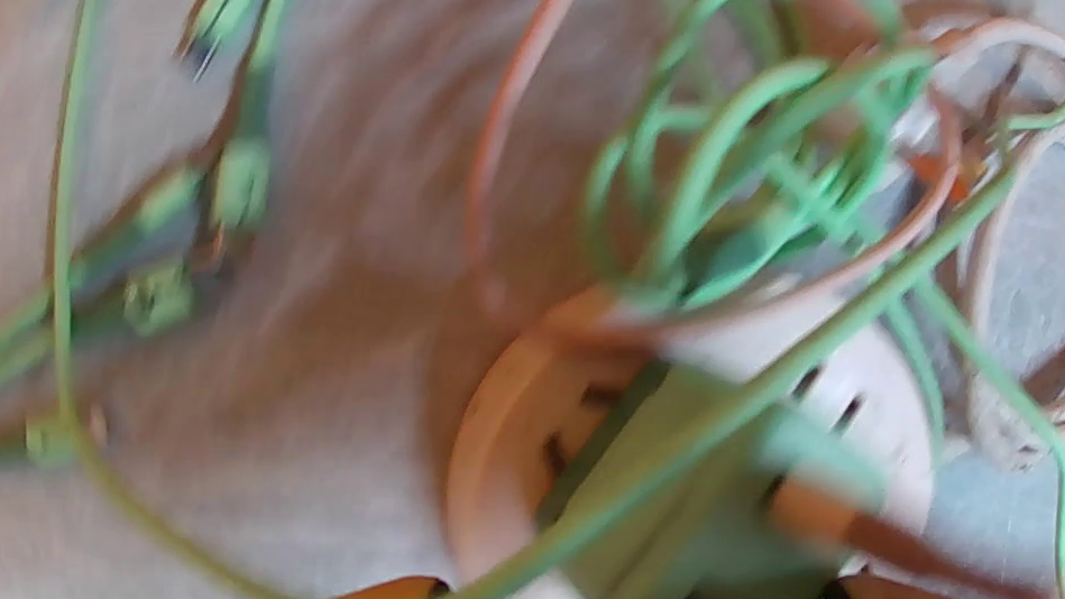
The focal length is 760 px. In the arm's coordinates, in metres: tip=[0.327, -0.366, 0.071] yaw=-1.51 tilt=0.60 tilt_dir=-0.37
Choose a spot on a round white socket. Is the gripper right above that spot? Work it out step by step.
Round white socket: pixel (493, 490)
Where the gripper would land: (575, 572)
Gap right in the picture ~ -0.005 m
Gap up in the picture ~ 0.000 m
Picture right, in the arm's axes = (cos(yaw), sin(yaw)) = (cos(-1.51), sin(-1.51)) = (0.061, -0.998)
Picture up, in the arm's axes = (-sin(yaw), cos(yaw)) = (0.998, 0.061)
Move = gap right * picture right + gap up * picture up = -0.005 * (0.061, -0.998) + 0.000 * (0.998, 0.061) = (0.000, 0.005) m
New position = tip + move = (0.327, -0.366) + (0.000, 0.005) = (0.327, -0.361) m
Length of the move = sqrt(0.000**2 + 0.005**2) = 0.005 m
Lined up (within 0.02 m)? 0.005 < 0.02, so yes
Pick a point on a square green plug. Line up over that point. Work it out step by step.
Square green plug: pixel (678, 524)
Where the gripper would land: (575, 572)
Gap right in the picture ~ 0.010 m
Gap up in the picture ~ 0.009 m
Picture right, in the arm's axes = (cos(yaw), sin(yaw)) = (cos(-1.51), sin(-1.51)) = (0.061, -0.998)
Picture up, in the arm's axes = (-sin(yaw), cos(yaw)) = (0.998, 0.061)
Move = gap right * picture right + gap up * picture up = 0.010 * (0.061, -0.998) + 0.009 * (0.998, 0.061) = (0.010, -0.009) m
New position = tip + move = (0.327, -0.366) + (0.010, -0.009) = (0.337, -0.375) m
Length of the move = sqrt(0.010**2 + (-0.009)**2) = 0.013 m
Already lined up (within 0.02 m)? 0.013 < 0.02, so yes
